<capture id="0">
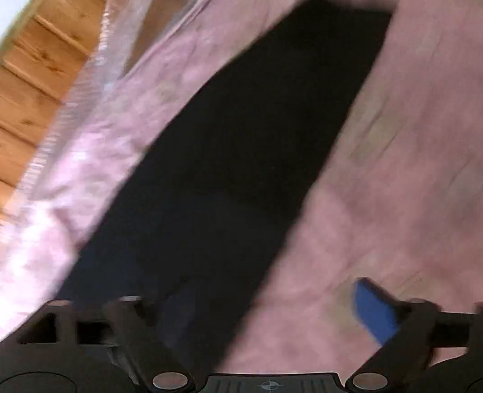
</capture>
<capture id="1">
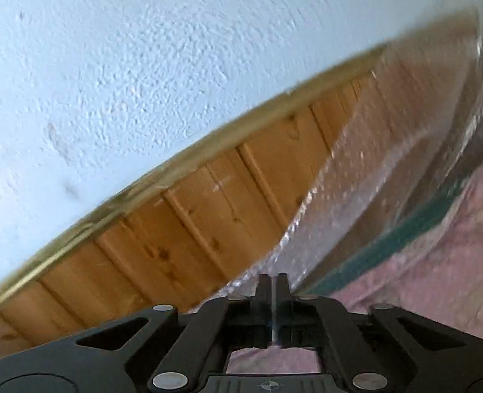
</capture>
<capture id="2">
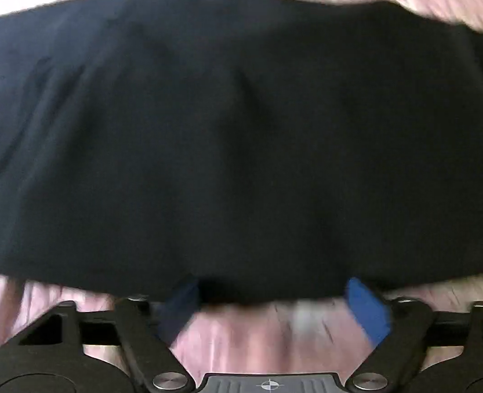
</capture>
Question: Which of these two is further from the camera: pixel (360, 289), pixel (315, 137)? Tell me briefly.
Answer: Looks like pixel (315, 137).

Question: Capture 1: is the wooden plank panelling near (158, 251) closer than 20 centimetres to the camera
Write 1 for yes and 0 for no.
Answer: 0

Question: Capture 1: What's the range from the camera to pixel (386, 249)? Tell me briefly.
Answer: Maybe 38.1 centimetres.

